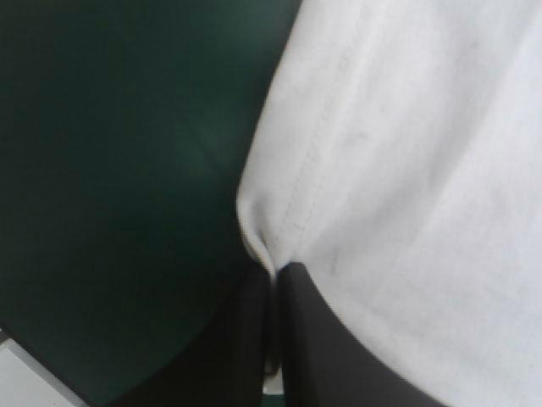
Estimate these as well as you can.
The camera is separated from the surface at (286,375) by 9.4 centimetres.
The surface at (299,122) is at a depth of 10.7 centimetres.
Going straight from the surface at (514,125) to the surface at (286,375) covers 8.7 centimetres.
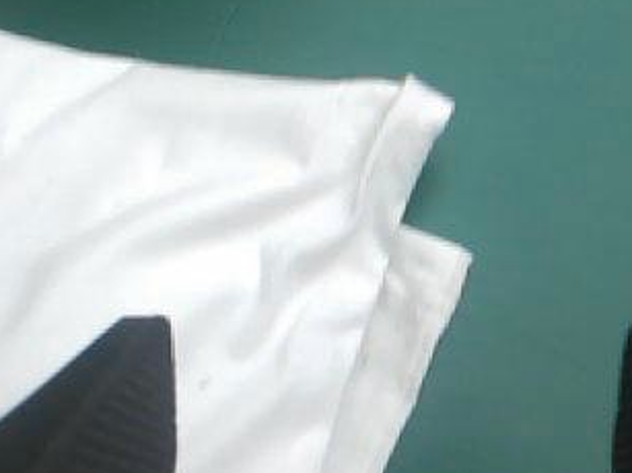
The camera is separated from the surface at (365,130) by 31.9 centimetres.
The surface at (595,171) is at a depth of 31.7 centimetres.
Going straight from the surface at (126,443) to the surface at (44,443) covers 1.4 centimetres.
